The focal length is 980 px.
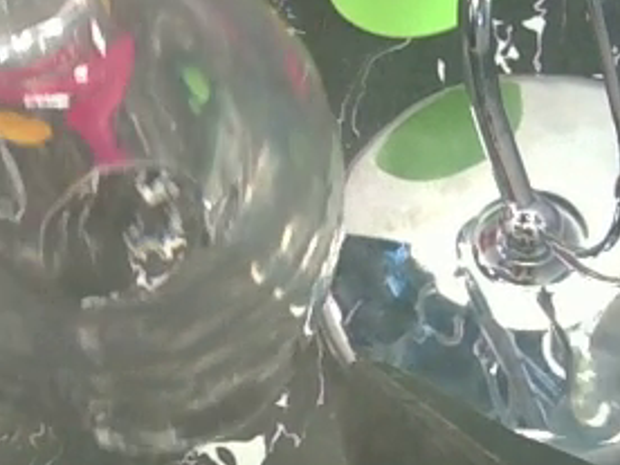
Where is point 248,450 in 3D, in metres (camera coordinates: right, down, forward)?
(-0.023, 0.078, 0.352)

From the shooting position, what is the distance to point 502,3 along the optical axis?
1.380 ft

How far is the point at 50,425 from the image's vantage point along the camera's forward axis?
1.199 ft

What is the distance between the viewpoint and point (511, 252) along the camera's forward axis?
358 millimetres

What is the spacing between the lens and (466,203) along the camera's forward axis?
0.370m

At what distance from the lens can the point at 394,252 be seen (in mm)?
363

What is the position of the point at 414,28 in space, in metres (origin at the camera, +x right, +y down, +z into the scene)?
(0.040, -0.083, 0.419)

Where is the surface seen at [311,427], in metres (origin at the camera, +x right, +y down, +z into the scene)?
(-0.001, 0.069, 0.353)

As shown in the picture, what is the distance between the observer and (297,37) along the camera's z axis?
1.390 feet

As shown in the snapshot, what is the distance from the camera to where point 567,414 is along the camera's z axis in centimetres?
33.6

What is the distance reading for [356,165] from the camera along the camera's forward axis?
391 mm

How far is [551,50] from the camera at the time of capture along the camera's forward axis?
0.406 meters
